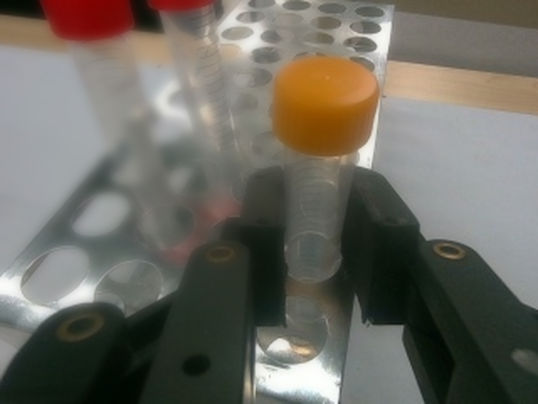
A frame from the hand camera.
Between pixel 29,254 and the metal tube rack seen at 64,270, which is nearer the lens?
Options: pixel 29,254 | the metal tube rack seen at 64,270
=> pixel 29,254
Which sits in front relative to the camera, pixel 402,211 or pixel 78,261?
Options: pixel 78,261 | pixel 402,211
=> pixel 402,211
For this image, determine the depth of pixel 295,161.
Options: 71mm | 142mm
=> 71mm
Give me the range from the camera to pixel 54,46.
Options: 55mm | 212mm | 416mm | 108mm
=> 416mm
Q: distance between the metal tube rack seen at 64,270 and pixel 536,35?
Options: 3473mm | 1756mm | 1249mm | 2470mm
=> 2470mm
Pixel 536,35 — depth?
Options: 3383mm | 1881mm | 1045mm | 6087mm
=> 1881mm
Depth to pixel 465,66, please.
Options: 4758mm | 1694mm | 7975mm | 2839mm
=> 1694mm
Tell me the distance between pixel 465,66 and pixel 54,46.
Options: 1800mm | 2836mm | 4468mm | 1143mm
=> 1800mm
